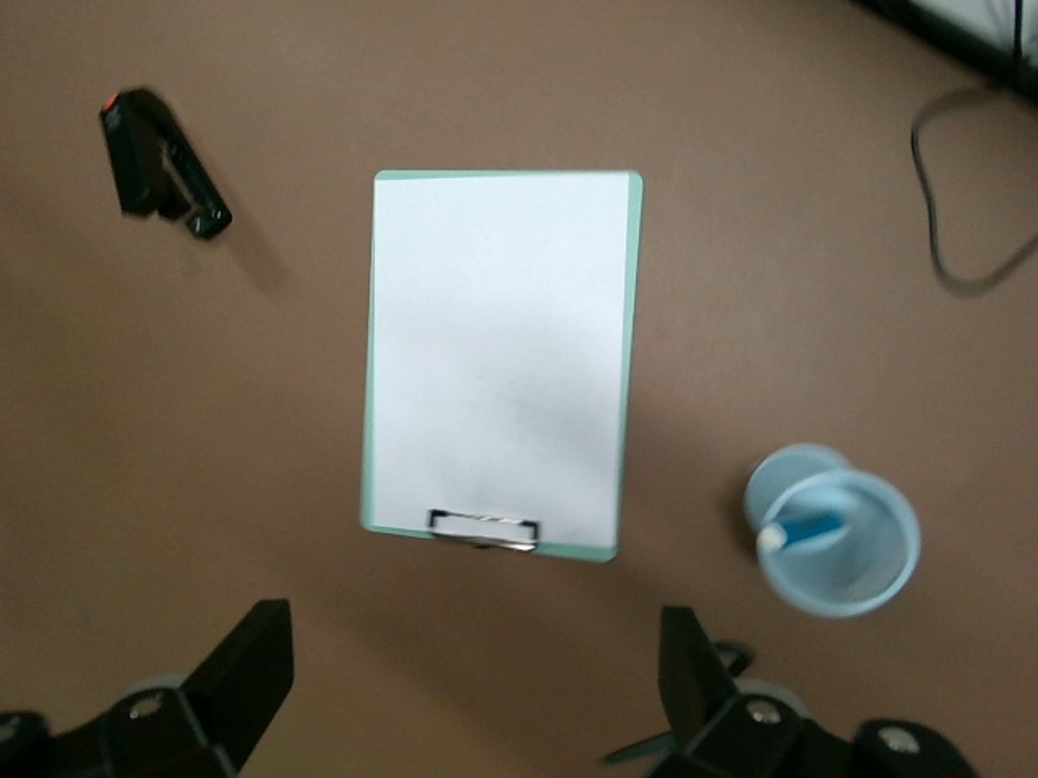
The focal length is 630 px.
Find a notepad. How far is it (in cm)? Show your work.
Position in the image: (503, 323)
Edges: (493, 543), (508, 172)
Size in pixels = sqrt((508 - 493)^2 + (543 - 172)^2) = 371 px
Actual size ≈ 30.4 cm
Distance from the camera = focal length * actual size / size in pixels = 630 * 30.4 / 371 = 51.6 cm
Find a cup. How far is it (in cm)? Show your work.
Position in the image: (845, 568)
Edges: (786, 601), (863, 471)
Size in pixels = sqrt((863 - 786)^2 + (601 - 471)^2) = 151 px
Actual size ≈ 9.4 cm
Distance from the camera = focal length * actual size / size in pixels = 630 * 9.4 / 151 = 39.2 cm
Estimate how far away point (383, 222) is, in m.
0.528
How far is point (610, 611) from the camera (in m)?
0.516
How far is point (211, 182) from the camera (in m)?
0.558
